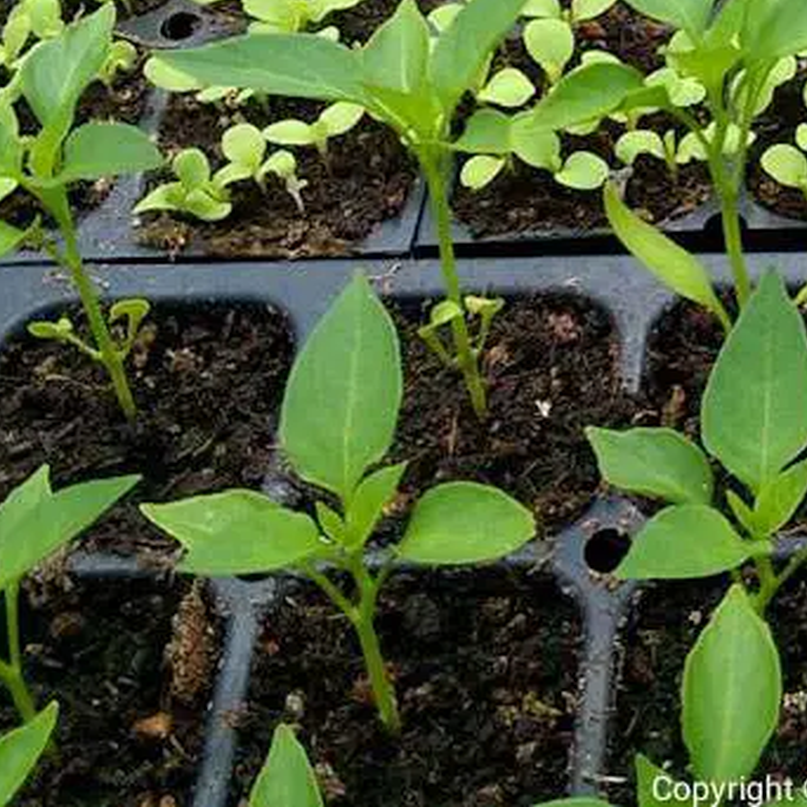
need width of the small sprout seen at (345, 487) Roughly 2.3 inches.
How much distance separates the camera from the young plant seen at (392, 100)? Maybe 22.1 inches.
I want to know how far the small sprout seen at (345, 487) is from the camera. Maybe 20.9 inches.
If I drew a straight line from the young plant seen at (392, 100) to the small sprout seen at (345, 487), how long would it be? The distance is about 2.8 inches.
